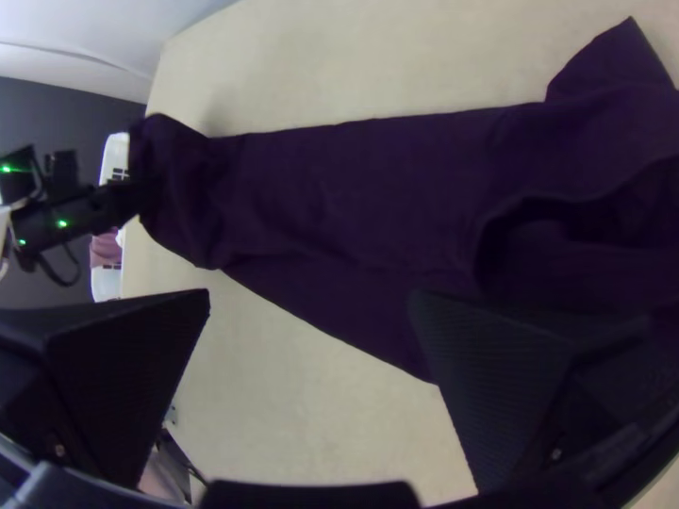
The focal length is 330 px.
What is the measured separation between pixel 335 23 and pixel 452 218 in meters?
0.21

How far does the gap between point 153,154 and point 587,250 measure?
0.42 meters

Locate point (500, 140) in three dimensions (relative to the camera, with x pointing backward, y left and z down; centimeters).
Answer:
(-16.4, -9.6, -6.3)

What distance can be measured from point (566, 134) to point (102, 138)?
167.6cm

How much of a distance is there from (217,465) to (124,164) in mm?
918

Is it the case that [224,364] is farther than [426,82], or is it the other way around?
[224,364]

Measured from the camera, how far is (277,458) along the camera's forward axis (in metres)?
0.31

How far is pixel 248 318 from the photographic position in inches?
12.86

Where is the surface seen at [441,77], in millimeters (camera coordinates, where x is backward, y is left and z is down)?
(-194, -74, -121)

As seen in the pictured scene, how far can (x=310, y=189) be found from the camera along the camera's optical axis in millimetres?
255

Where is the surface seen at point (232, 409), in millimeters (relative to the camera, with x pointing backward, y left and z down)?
(-355, 127, 197)

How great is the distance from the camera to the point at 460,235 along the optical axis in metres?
0.18

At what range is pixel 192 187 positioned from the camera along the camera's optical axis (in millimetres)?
315

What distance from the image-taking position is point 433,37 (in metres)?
0.19

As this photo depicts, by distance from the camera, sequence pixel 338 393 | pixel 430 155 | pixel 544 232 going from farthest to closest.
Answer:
pixel 338 393, pixel 430 155, pixel 544 232

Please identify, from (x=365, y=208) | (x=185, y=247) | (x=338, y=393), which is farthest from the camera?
(x=185, y=247)

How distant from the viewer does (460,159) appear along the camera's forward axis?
7.22 inches

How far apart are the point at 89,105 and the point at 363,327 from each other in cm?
159.2

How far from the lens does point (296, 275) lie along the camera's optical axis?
27.9 centimetres

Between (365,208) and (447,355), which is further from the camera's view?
(365,208)

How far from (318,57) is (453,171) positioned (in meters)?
0.17

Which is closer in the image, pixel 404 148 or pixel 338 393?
pixel 404 148

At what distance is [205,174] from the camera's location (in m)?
0.32
